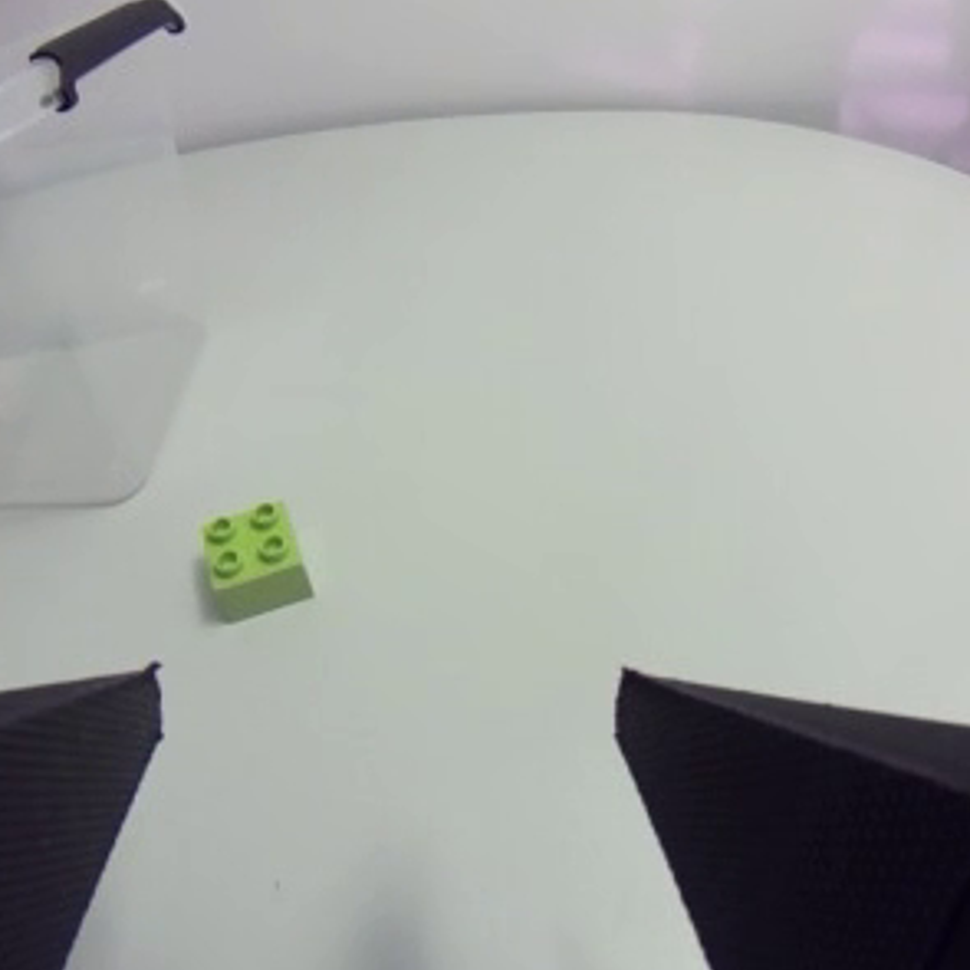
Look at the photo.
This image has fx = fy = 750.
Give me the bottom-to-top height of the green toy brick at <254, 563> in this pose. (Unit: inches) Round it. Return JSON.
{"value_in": 1}

